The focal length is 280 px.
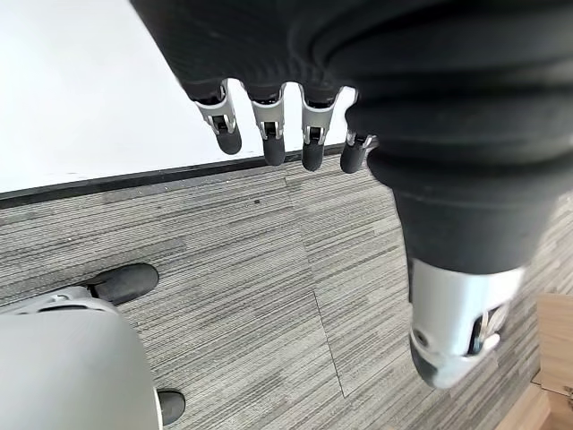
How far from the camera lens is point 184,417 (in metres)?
0.557

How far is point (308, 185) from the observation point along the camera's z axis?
0.751 m

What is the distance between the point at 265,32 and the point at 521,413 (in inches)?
63.41

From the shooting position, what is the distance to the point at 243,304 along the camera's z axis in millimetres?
635

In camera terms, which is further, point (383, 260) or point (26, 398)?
point (383, 260)

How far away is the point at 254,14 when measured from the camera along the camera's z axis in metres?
0.061

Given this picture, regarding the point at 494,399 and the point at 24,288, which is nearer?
the point at 24,288

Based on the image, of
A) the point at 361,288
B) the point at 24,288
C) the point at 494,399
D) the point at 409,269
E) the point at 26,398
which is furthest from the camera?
the point at 494,399

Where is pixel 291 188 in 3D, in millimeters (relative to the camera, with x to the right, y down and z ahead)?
(-5, -109, 725)

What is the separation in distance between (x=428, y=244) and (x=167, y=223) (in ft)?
1.907

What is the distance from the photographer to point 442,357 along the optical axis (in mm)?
85

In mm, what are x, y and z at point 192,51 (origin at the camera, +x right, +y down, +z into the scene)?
(-26, -47, 74)

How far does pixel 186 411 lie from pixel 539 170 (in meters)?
0.678

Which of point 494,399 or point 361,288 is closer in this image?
point 361,288

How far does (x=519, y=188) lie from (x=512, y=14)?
28mm

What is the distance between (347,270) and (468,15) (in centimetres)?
77.2

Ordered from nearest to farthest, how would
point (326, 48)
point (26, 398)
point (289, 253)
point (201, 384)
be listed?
point (326, 48) < point (26, 398) < point (201, 384) < point (289, 253)

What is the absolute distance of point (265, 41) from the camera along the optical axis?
0.067m

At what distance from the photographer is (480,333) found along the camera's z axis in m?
0.076

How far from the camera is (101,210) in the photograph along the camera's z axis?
52.3 cm

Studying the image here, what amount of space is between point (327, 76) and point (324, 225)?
2.289 ft

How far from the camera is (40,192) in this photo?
451mm

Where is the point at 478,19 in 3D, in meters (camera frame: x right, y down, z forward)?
(0.028, -0.032, 0.042)
